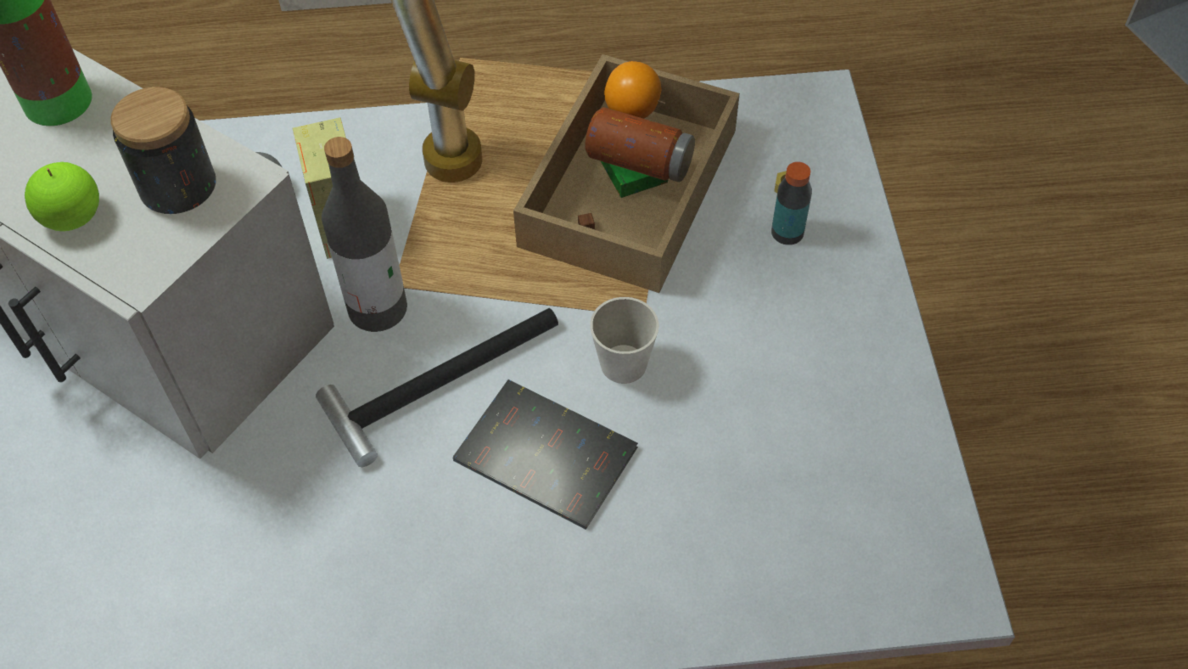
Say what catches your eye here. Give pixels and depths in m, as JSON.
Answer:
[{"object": "bottle", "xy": [792, 205], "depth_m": 1.676}, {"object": "jar", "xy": [163, 150], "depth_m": 1.326}]

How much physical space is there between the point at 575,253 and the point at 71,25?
190.6 cm

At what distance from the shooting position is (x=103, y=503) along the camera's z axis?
1.539m

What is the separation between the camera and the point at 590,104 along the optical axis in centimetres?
182.2

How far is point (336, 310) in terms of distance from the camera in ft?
5.544

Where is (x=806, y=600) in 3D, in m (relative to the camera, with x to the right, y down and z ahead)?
(0.234, 0.293, 1.465)

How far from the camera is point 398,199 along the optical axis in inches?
70.52

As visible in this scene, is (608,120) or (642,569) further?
(608,120)

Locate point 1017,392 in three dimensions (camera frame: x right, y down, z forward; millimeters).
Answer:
(793, 109, 2493)

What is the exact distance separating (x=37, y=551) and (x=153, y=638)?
0.182 metres

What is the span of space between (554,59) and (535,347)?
148.1 cm

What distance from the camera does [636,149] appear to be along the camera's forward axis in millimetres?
1721

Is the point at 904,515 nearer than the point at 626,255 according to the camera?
Yes

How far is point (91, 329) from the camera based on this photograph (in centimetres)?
143.9

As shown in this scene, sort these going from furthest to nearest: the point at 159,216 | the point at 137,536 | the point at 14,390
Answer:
1. the point at 14,390
2. the point at 137,536
3. the point at 159,216

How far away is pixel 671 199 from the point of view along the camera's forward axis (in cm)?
178.2

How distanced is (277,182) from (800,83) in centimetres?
82.0

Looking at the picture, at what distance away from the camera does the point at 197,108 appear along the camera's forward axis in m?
2.919
